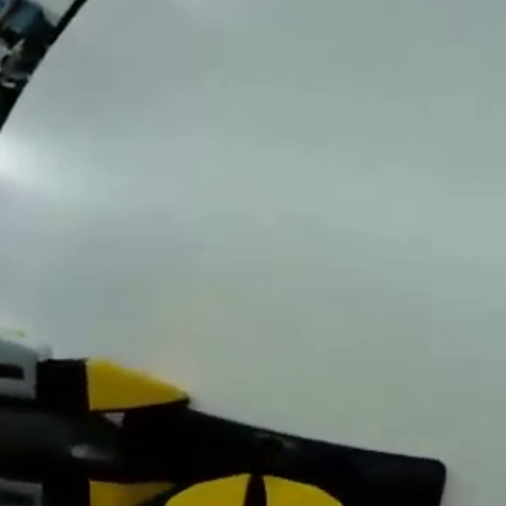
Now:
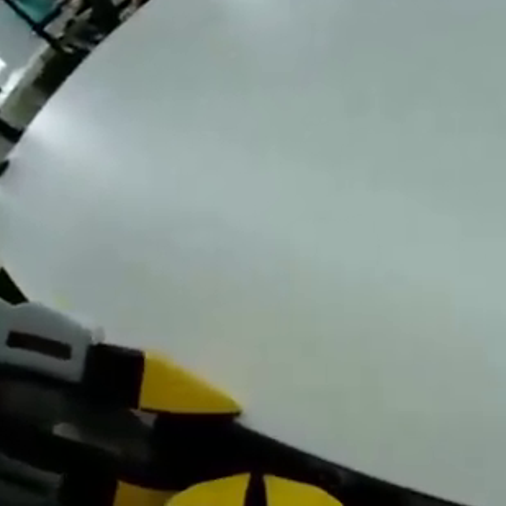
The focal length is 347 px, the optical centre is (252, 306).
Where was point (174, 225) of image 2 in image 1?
[117, 236]
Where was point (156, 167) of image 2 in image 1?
[96, 185]
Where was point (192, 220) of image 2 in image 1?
[131, 228]
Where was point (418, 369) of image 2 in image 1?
[350, 329]
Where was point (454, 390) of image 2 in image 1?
[390, 344]
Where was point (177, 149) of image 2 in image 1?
[111, 163]
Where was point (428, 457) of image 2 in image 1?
[375, 416]
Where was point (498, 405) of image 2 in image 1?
[441, 352]
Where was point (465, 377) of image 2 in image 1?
[400, 329]
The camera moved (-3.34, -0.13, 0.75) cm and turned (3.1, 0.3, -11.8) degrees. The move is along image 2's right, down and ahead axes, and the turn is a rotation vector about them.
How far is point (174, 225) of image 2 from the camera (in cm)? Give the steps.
In image 1: (117, 236)
Lens distortion: too large to triangulate
Estimated depth ~ 22.5 cm
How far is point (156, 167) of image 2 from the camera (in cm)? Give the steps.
In image 1: (96, 185)
Lens distortion: too large to triangulate
Estimated depth ~ 25.9 cm
